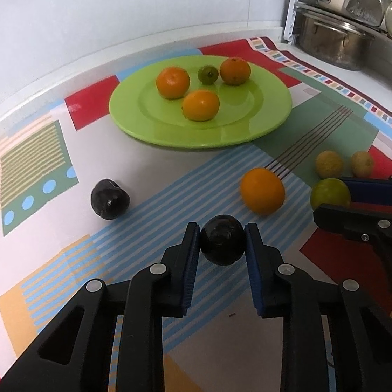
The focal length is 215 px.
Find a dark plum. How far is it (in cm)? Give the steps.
Pixel: (222, 239)
Edge pixels: (203, 254), (242, 226)
Size in the image = √((242 − 203)² + (254 − 226)²) = 48 px
Physical size ≈ 2.6 cm
Depth = focal length × physical size ÷ size in the image = 215 × 2.6 ÷ 48 = 11.6 cm
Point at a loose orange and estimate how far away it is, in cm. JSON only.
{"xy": [262, 190], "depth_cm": 14.2}
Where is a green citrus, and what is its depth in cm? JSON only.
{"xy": [329, 193], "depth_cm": 12.9}
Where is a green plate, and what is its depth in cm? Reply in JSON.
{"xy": [259, 119], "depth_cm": 21.3}
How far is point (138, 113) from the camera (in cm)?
21.1
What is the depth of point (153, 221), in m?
0.150
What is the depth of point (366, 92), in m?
0.335
